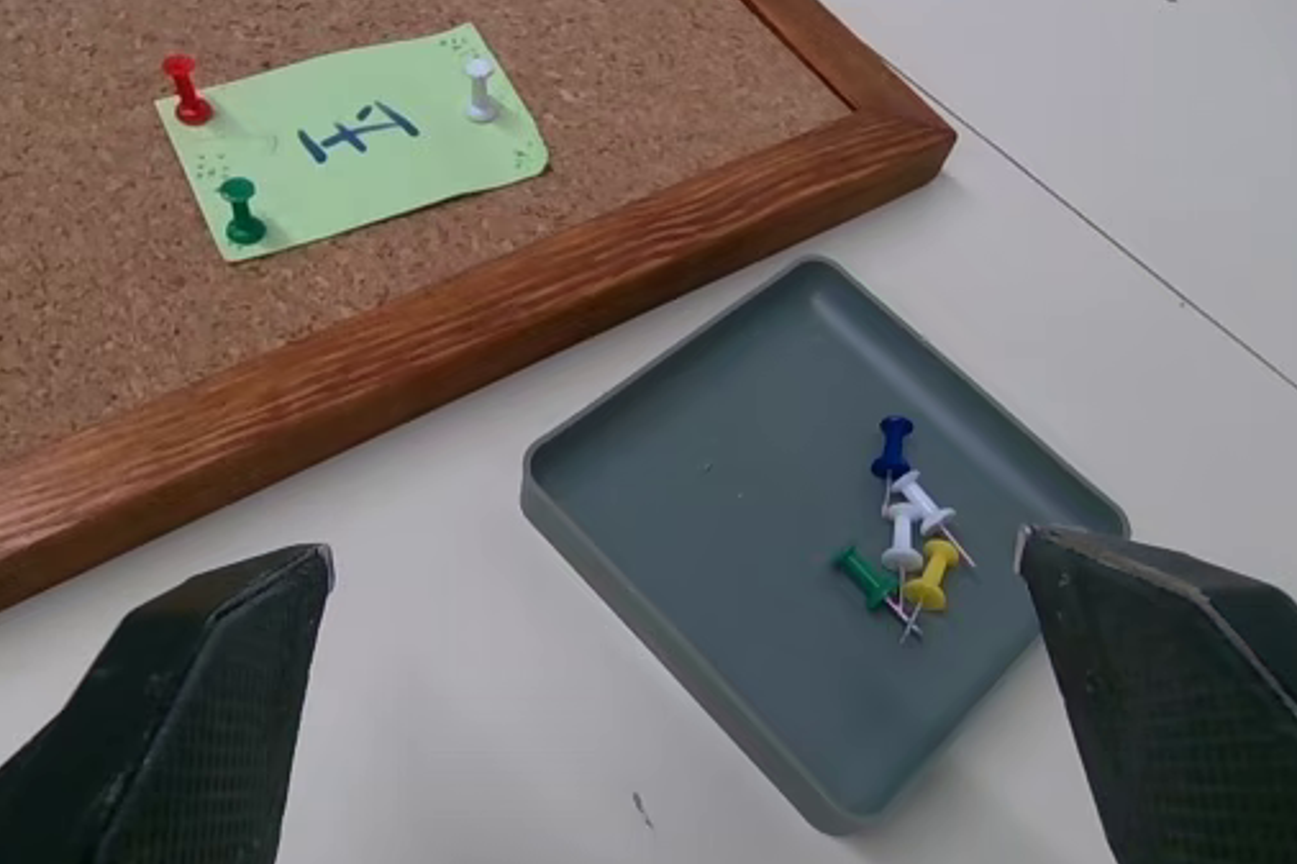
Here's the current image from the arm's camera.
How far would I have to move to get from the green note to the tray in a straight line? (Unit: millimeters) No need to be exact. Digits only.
125
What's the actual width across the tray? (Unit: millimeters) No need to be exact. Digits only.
90
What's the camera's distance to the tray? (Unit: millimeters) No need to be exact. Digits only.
201
